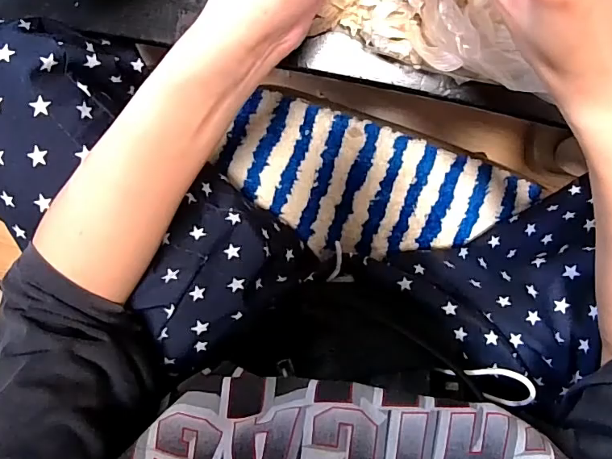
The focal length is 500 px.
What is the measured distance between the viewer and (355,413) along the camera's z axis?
0.803 ft

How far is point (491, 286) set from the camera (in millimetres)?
426

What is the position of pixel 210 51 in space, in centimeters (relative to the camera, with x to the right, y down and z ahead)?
(-4.0, -7.3, 19.4)

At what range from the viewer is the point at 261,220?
0.43m

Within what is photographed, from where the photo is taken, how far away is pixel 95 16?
1.037 feet

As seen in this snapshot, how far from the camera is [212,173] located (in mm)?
410

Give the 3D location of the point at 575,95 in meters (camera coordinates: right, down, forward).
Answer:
(0.116, -0.059, 0.188)

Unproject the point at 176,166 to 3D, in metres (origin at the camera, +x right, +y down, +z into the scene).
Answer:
(-0.066, -0.032, 0.244)

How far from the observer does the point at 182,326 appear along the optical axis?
14.78 inches

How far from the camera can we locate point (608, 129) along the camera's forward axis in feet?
0.63

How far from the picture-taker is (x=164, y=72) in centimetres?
20.9

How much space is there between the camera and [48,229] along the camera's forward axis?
265mm
